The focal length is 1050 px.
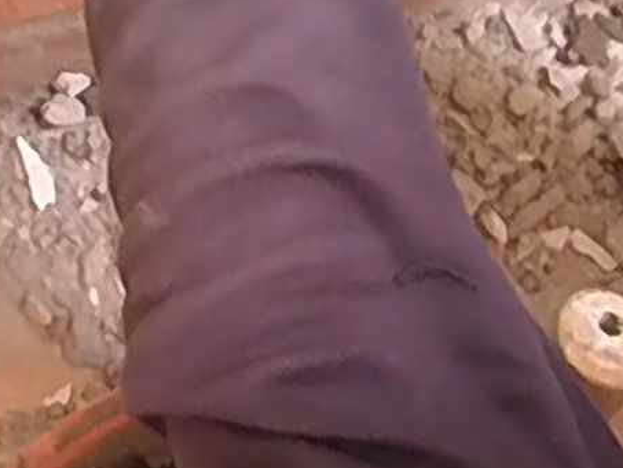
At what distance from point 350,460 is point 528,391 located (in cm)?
5.9

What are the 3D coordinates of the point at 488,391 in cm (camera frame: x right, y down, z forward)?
(4.2, 3.7, 24.7)

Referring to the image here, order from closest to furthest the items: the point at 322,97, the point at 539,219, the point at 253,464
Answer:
the point at 253,464 < the point at 322,97 < the point at 539,219

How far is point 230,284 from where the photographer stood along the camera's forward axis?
0.230m

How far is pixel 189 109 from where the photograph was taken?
0.236 metres

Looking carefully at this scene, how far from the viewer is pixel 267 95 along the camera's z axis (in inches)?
9.22

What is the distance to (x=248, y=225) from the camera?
0.760 ft

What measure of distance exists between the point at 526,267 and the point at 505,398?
0.390 m

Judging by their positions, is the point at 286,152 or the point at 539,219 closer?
the point at 286,152

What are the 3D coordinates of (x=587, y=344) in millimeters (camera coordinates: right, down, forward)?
(73, 29, 275)

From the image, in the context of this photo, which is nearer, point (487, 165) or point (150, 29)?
point (150, 29)

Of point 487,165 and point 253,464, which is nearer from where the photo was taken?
point 253,464

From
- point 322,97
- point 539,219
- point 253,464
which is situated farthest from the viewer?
point 539,219

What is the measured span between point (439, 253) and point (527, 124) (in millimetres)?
421

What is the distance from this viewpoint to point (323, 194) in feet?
0.769

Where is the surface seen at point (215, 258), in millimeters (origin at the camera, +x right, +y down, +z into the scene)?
(-21, 5, 231)

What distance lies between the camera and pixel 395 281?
0.242 m

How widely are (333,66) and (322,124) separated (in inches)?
0.72

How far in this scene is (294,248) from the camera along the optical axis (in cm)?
23.2

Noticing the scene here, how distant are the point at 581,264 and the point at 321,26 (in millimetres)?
418

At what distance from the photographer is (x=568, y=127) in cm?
64.7

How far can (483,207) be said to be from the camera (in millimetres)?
635
